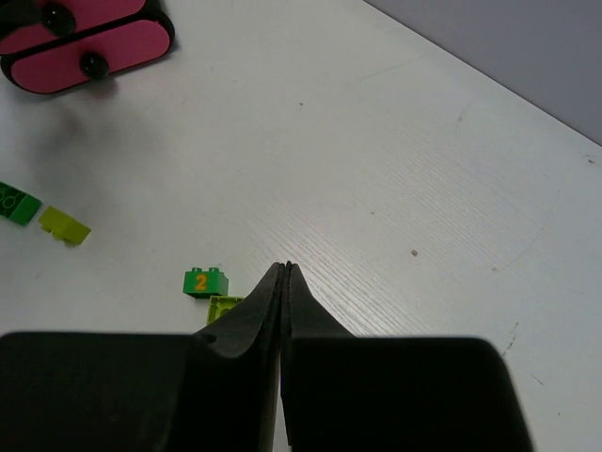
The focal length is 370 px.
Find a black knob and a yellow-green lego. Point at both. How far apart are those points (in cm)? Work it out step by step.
Black knob: pixel (92, 63), depth: about 41.0 cm
Yellow-green lego: pixel (66, 228), depth: about 35.5 cm
Offset across the image: about 18.6 cm
Depth offset = 41.0 - 35.5 = 5.5 cm
Total distance = sqrt(offset across the image^2 + depth offset^2) = sqrt(18.6^2 + 5.5^2) = 19.4 cm
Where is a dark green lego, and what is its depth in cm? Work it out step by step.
Pixel: (201, 284)
Opposite edges: (184, 282), (228, 282)
Size in pixels = 228 - 184 = 44 px
Real size: about 3.9 cm
Distance = focal length * real size / size in pixels = 370 * 3.9 / 44 = 32.8 cm
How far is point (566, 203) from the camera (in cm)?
35.3
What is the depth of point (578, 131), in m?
0.379
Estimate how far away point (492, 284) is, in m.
0.332
